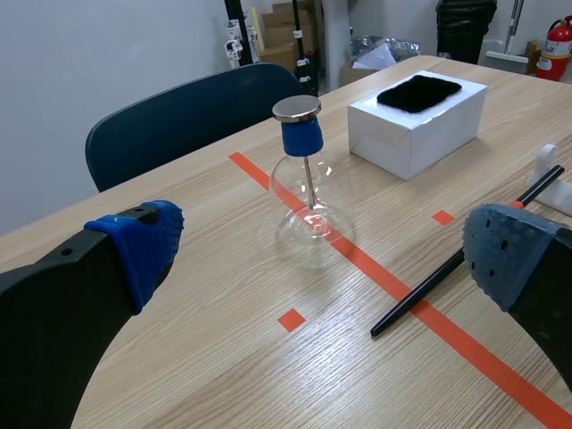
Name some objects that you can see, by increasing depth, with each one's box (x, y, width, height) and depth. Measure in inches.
clear glass flask: [269, 96, 83, 148], 14.3 in
white plastic stand: [527, 145, 45, 71], 15.1 in
white box: [348, 71, 139, 109], 17.2 in
dark blue chair: [86, 63, 218, 128], 23.7 in
white plastic stand: [224, 20, 19, 49], 67.5 in
cardboard box: [525, 39, 20, 35], 73.3 in
white plastic stand: [247, 25, 13, 38], 76.0 in
black trash bin: [436, 0, 61, 64], 76.8 in
black rod: [292, 0, 25, 96], 78.0 in
cardboard box: [260, 43, 38, 31], 88.6 in
cardboard box: [340, 60, 38, 27], 88.8 in
cardboard box: [262, 10, 55, 43], 90.6 in

